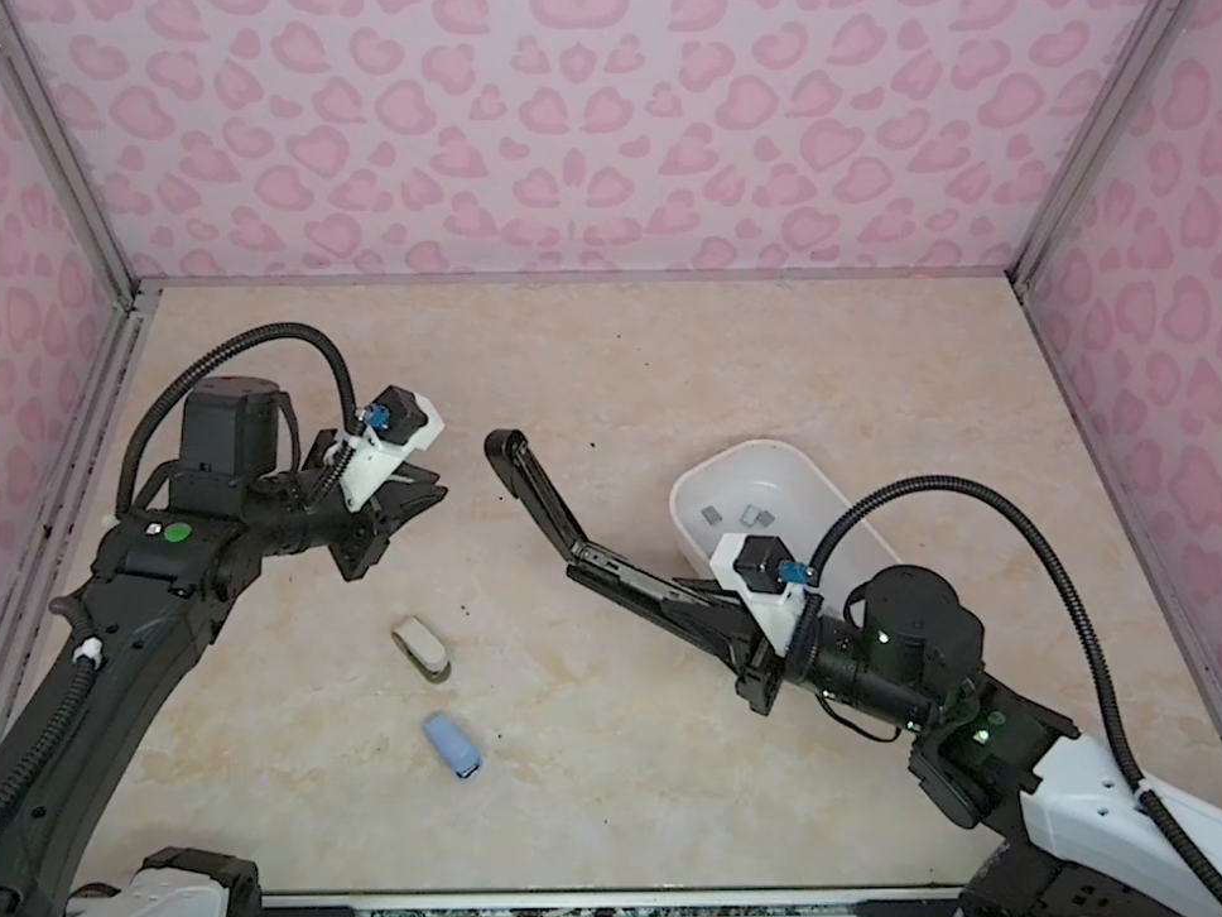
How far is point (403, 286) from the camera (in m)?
1.242
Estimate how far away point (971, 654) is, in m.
0.603
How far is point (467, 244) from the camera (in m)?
1.232
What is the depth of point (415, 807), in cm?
83.1
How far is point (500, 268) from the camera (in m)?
1.256
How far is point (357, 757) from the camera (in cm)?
85.4
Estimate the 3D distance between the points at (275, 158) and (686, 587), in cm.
70.9
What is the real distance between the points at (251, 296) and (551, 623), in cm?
59.1
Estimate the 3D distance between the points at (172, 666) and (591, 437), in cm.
62.0
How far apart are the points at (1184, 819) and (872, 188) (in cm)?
80.3
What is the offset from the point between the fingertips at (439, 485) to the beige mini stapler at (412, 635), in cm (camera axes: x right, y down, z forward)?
-3.7, 15.8, 12.0
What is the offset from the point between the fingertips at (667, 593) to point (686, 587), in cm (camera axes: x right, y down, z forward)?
1.4, -0.6, -1.0
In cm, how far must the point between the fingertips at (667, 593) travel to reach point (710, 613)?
5.3
